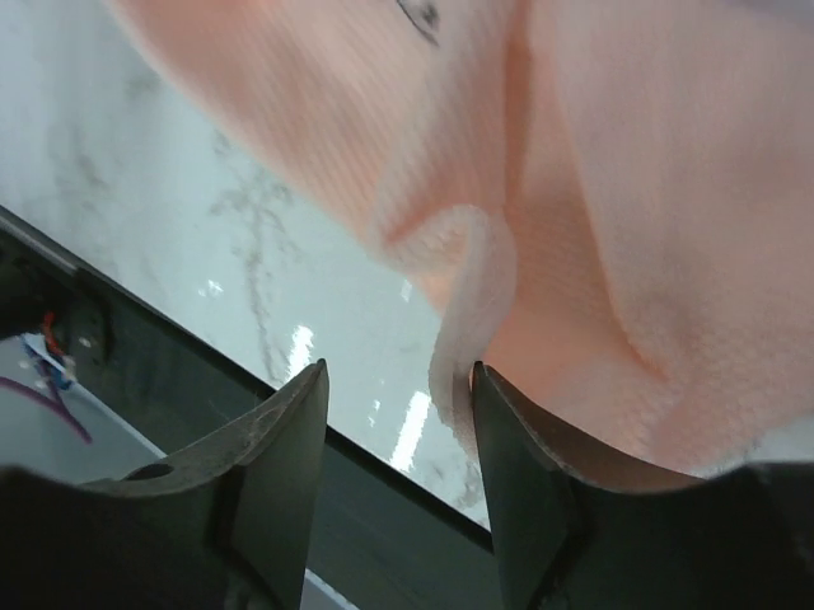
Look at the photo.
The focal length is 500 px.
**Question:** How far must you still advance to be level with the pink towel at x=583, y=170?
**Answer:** about 77 millimeters

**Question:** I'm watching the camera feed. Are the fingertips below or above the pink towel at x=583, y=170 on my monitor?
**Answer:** below

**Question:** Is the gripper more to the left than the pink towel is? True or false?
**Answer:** true

